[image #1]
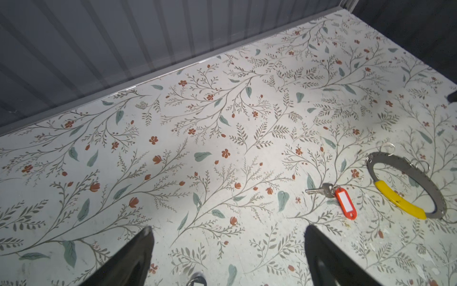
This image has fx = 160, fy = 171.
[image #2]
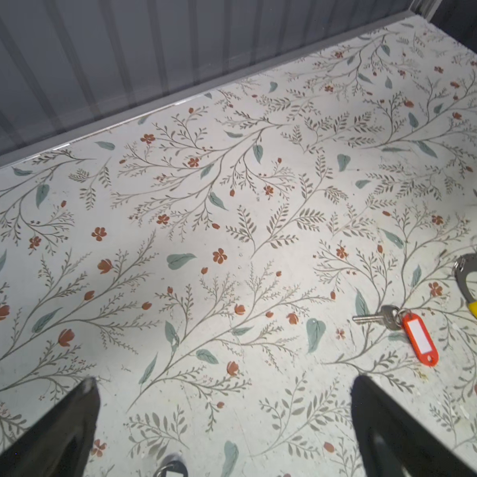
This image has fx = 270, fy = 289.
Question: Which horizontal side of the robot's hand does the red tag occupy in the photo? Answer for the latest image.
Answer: right

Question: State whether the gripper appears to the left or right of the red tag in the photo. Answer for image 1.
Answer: left

